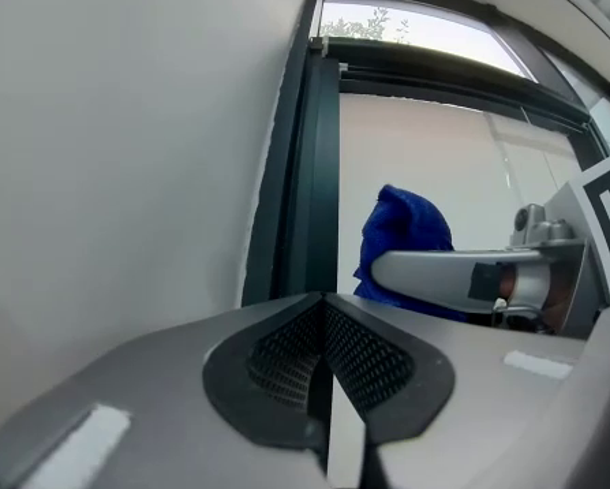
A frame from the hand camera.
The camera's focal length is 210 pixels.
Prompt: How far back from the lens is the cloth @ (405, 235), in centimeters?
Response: 12.2 cm

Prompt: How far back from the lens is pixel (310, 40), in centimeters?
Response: 28.9 cm

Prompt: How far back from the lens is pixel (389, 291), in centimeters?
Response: 13.0 cm

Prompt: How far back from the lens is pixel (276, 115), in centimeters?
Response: 24.8 cm

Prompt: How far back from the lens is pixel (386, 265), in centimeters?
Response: 12.7 cm

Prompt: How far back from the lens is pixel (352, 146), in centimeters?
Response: 33.7 cm

